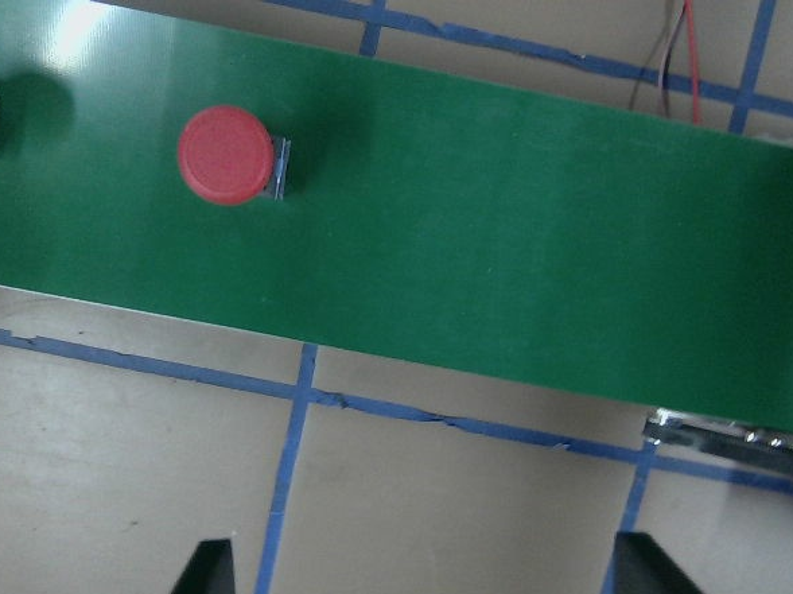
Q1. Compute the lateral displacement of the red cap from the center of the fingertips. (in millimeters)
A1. Left: 78 mm.

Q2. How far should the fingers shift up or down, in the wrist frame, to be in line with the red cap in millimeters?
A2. Up: 124 mm.

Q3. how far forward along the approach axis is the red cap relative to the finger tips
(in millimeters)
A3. 126 mm.

